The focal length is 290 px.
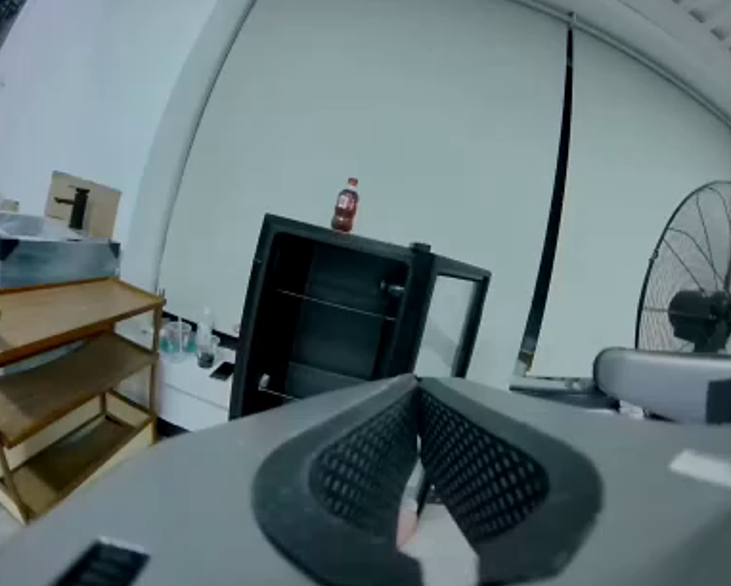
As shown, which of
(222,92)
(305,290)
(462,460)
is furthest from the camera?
(222,92)

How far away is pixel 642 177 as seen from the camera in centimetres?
106.7

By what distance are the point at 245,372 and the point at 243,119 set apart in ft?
3.645

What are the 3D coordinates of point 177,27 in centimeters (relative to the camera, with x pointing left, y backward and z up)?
(93.8, -89.1, 115.3)

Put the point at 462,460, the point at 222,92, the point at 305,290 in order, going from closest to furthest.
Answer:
the point at 462,460 → the point at 305,290 → the point at 222,92

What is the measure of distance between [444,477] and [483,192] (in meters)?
1.259

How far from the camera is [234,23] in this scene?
103.1cm

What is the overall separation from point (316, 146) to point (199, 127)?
0.606 metres

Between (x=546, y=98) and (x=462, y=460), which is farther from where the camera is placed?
(x=546, y=98)

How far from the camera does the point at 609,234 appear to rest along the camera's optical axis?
3.679 ft

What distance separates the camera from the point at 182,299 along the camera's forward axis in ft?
4.231

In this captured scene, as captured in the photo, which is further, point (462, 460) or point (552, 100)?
point (552, 100)

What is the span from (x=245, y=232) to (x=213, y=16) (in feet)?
3.412

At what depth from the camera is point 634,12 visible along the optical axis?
0.720m

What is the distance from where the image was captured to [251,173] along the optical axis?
118.8 cm

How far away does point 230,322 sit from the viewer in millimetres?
1290

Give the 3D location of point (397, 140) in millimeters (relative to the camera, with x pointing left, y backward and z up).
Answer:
(-126, -1131, 657)

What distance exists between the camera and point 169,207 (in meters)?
1.208

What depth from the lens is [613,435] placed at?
55mm

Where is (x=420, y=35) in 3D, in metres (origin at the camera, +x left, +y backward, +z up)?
(-0.232, -1.040, 1.239)

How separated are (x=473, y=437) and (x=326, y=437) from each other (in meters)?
0.044

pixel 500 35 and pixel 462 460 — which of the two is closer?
pixel 462 460

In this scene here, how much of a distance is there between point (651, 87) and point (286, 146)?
221.9 centimetres
